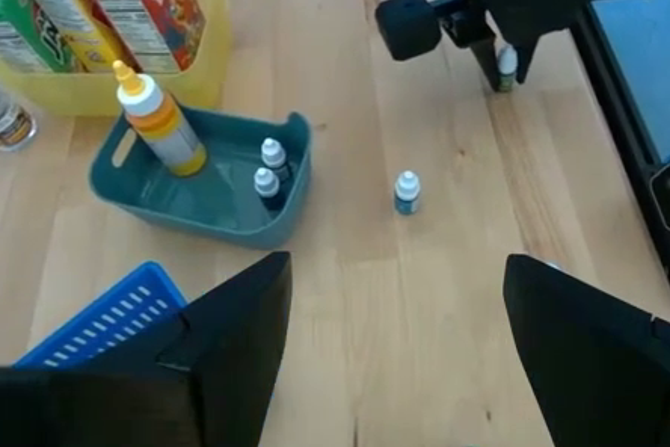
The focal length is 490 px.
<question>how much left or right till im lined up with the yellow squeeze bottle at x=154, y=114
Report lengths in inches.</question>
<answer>5.9 in left</answer>
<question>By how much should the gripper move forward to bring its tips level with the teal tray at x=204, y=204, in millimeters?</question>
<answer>275 mm</answer>
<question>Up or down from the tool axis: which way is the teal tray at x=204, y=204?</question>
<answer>Down</answer>
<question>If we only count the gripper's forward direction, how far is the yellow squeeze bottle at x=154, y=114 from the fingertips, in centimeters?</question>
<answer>24.6 cm</answer>
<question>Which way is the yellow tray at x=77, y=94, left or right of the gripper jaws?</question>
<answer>Left</answer>
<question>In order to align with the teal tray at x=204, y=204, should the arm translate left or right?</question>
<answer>Left</answer>
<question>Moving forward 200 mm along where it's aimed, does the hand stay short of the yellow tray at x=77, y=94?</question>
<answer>Yep</answer>
